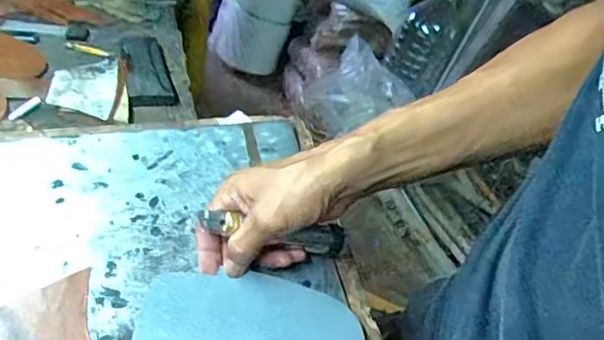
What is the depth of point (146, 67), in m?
0.677
